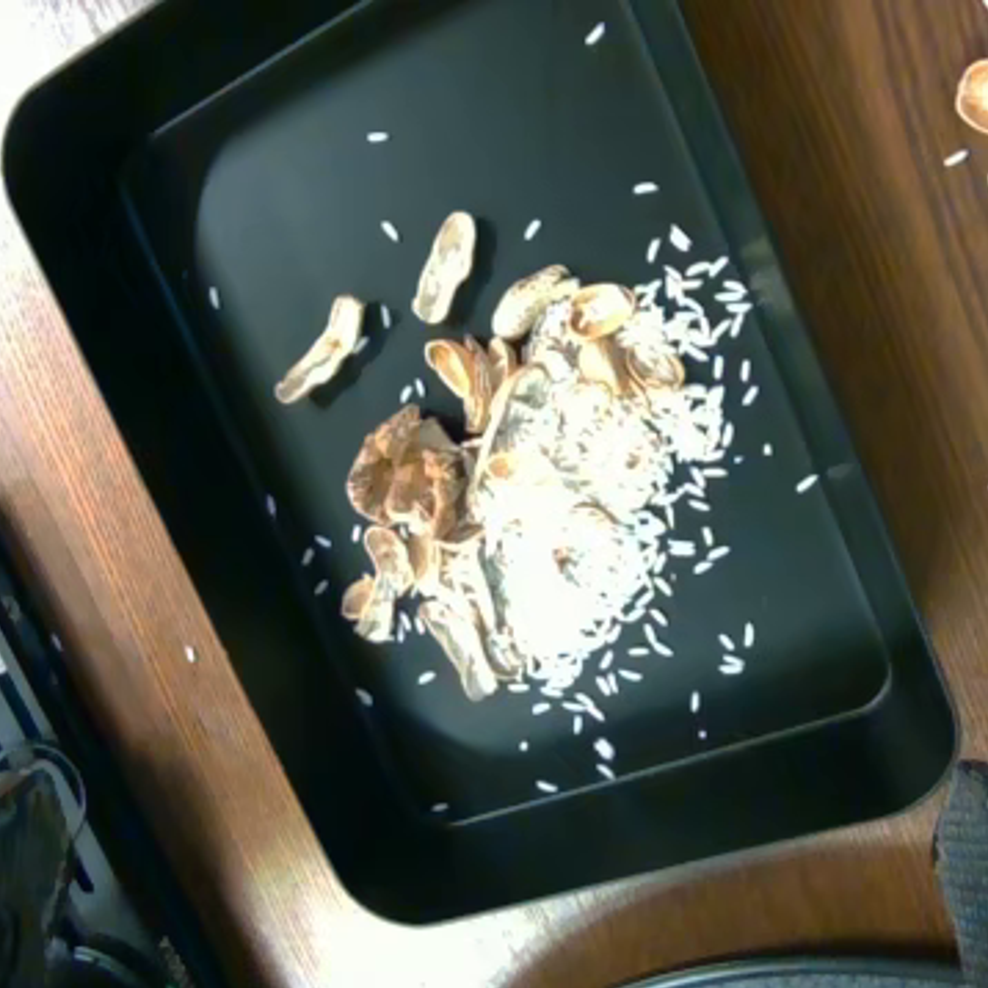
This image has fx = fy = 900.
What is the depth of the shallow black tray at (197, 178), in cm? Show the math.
Real size ≈ 18.8 cm
Edges: (177, 545), (791, 303)
Size in pixels = √((791 − 177)² + (545 − 303)²) = 660 px
Depth = focal length × real size ÷ size in pixels = 900 × 18.8 ÷ 660 = 25.6 cm
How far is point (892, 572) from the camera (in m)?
0.237
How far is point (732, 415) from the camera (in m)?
0.256
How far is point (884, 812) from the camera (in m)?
0.233
